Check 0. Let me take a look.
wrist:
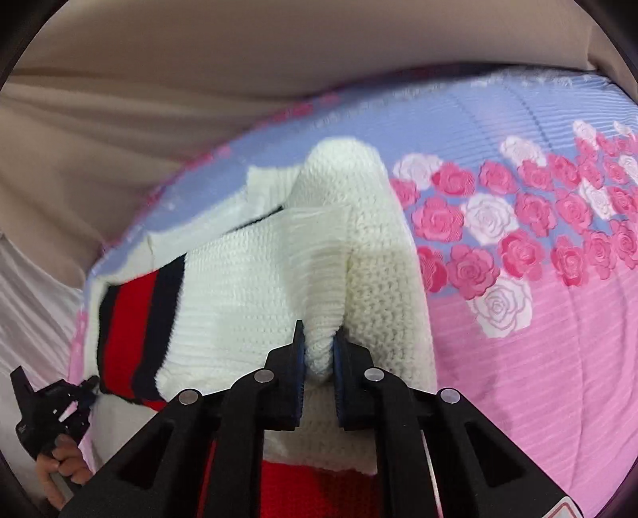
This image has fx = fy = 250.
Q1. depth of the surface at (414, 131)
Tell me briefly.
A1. 0.202 m from the camera.

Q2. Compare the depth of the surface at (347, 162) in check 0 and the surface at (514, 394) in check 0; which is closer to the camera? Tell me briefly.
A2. The surface at (514, 394) in check 0 is nearer the lens.

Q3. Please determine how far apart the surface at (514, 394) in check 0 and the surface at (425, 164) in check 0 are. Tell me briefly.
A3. About 0.178 m apart.

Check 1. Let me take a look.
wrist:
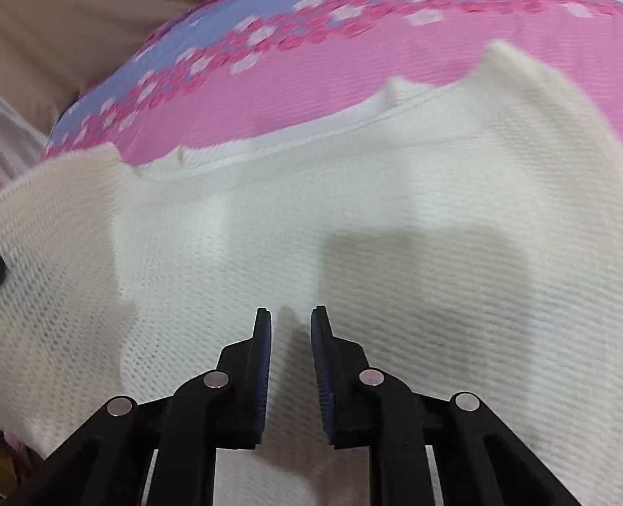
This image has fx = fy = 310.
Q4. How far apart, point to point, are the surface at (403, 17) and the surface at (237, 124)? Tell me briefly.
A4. Close to 0.197 m.

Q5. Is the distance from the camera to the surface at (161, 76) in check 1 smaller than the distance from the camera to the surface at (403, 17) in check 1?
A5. no

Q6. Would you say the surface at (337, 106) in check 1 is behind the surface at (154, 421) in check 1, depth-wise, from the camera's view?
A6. yes

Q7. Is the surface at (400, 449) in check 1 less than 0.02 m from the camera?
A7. no

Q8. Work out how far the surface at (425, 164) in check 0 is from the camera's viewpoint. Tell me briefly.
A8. Estimated at 0.178 m.

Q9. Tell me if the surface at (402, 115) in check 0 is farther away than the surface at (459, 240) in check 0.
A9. yes

